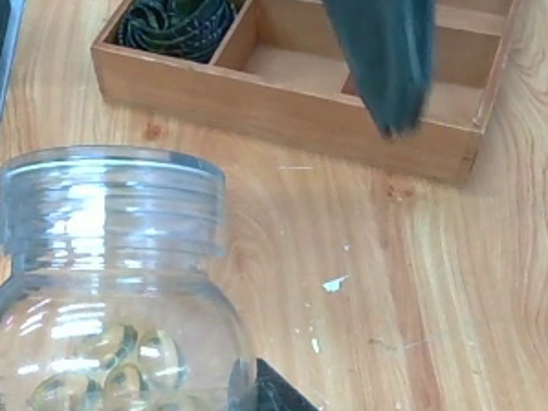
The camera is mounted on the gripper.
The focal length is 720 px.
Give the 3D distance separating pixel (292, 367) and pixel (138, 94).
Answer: 23.1 cm
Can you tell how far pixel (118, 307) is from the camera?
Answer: 9.8 cm
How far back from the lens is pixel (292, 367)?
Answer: 39.4 cm
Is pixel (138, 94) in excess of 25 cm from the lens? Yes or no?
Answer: yes
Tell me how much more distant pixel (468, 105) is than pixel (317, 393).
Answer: 13.0 cm
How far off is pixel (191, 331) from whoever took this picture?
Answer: 10.1 cm
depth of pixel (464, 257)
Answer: 44.4 cm
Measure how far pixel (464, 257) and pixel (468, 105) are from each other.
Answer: 12.1 cm
